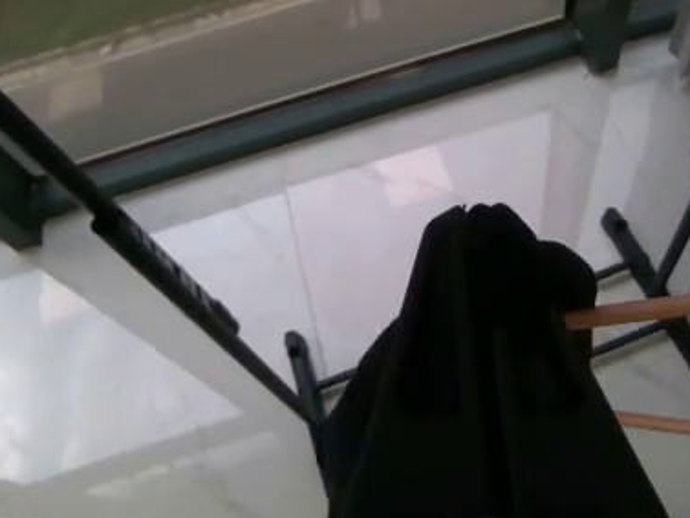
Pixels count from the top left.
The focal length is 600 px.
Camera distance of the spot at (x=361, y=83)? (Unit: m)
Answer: The spot at (x=361, y=83) is at a depth of 1.509m.
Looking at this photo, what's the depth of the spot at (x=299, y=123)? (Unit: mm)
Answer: Seen from the camera, the spot at (x=299, y=123) lies at a depth of 1501mm.
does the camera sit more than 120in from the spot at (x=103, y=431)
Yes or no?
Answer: No
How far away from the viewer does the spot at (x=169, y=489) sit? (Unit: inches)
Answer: From the lens, the spot at (x=169, y=489) is about 47.1in away.
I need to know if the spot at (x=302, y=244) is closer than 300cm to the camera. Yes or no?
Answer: Yes
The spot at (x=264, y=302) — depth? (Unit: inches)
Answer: The spot at (x=264, y=302) appears at a camera distance of 53.2in.
